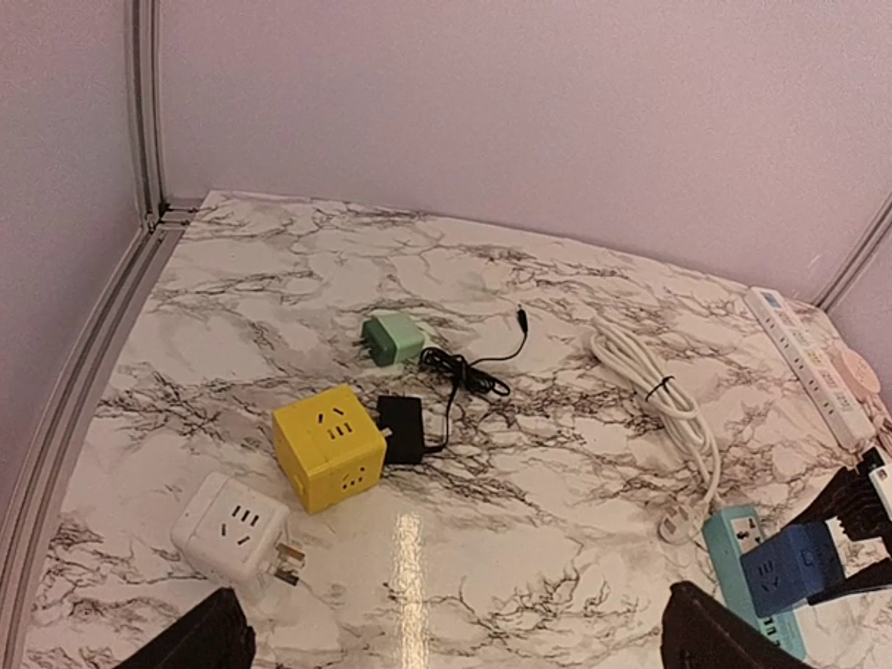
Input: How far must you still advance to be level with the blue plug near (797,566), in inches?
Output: About 5.7 in, forward only.
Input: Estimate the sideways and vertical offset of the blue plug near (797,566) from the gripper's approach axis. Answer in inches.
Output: To line the gripper up with the blue plug near (797,566) in its own frame, it should move 10.6 in right and 7.2 in down.
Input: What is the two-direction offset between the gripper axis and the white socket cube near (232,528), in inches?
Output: To line the gripper up with the white socket cube near (232,528) in its own frame, it should move 5.0 in left and 4.2 in down.
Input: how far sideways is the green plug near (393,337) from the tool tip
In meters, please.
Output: Probably 0.052 m left.
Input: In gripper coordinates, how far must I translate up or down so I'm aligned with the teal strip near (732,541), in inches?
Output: The TCP, moving up or down in the gripper's frame to center on the teal strip near (732,541), needs to go 8.0 in down.
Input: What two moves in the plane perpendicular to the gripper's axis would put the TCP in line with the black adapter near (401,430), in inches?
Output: Aligning the claw with the black adapter near (401,430) in the gripper's frame takes 1.5 in left and 4.5 in down.
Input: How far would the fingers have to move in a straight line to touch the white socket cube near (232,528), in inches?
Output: The white socket cube near (232,528) is 8.3 in away.
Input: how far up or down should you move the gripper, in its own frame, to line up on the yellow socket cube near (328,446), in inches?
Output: For the arm to point straight at the yellow socket cube near (328,446), its up/down shift in the gripper's frame is 3.6 in down.
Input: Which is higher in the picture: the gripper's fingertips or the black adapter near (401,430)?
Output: The black adapter near (401,430) is higher in the picture.
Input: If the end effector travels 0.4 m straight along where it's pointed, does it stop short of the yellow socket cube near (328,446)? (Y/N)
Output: N
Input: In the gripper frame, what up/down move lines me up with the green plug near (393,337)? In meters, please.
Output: The up/down offset of the green plug near (393,337) from the tool axis, in the tool frame, is 0.073 m down.
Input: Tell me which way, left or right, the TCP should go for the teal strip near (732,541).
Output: Right, judging by the image.
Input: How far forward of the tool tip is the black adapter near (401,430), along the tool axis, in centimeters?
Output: The black adapter near (401,430): 25.7 cm.
